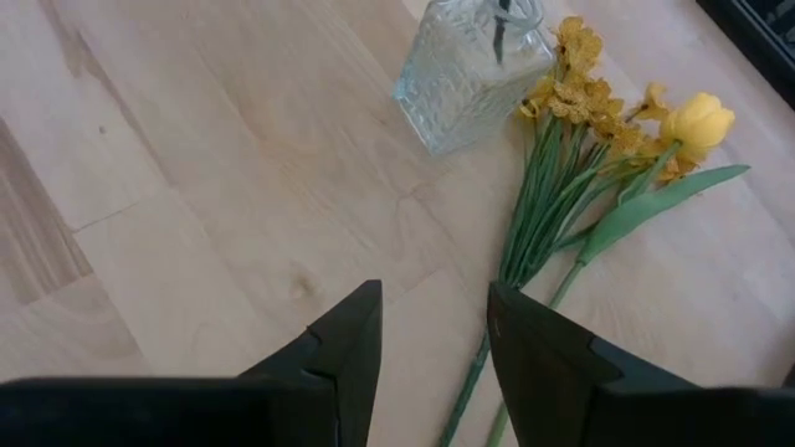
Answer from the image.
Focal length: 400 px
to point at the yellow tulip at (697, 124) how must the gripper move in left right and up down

right: 19.1 cm, up: 2.5 cm

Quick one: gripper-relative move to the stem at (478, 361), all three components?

right: 3.2 cm, down: 8.8 cm, forward: 7.8 cm

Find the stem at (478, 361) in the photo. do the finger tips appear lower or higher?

higher

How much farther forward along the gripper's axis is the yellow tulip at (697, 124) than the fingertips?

17.9 cm

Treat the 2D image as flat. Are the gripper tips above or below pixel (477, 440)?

above

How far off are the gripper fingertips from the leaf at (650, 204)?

20.2 cm

